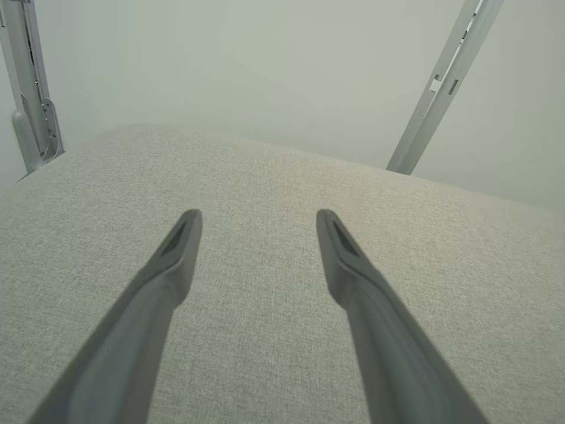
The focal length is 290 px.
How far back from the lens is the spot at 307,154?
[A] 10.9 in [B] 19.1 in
[B]
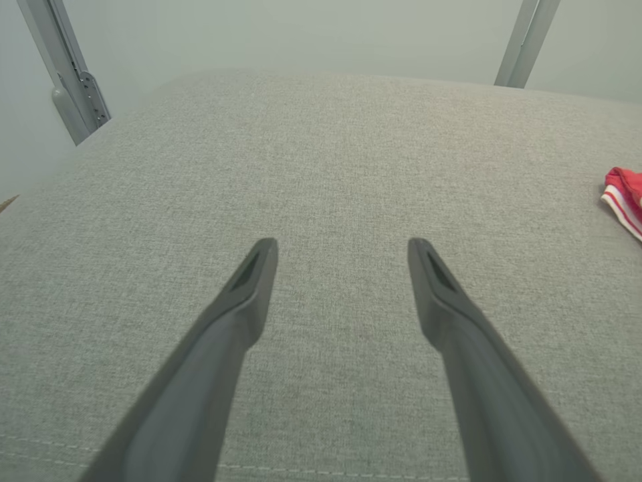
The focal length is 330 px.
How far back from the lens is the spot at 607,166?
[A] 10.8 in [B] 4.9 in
[A]
